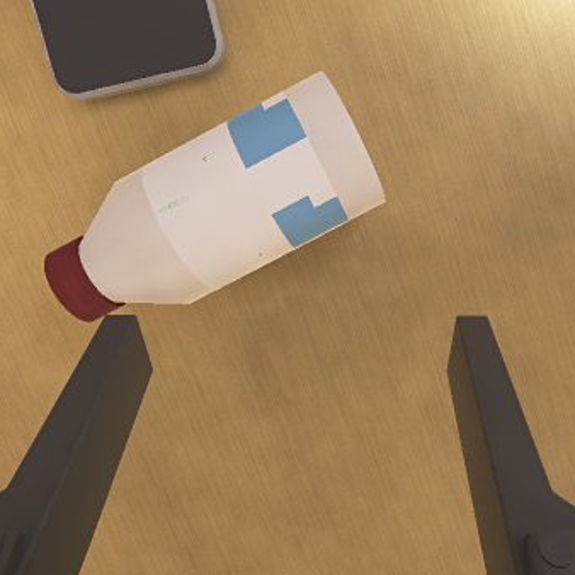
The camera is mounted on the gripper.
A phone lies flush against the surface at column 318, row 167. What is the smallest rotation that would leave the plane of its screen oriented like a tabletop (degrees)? 12 degrees
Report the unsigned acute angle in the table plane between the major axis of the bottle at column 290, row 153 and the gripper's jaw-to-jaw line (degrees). 27 degrees
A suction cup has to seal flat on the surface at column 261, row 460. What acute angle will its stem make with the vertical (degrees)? 0 degrees
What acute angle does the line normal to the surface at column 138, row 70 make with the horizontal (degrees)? 89 degrees
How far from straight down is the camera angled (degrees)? 10 degrees
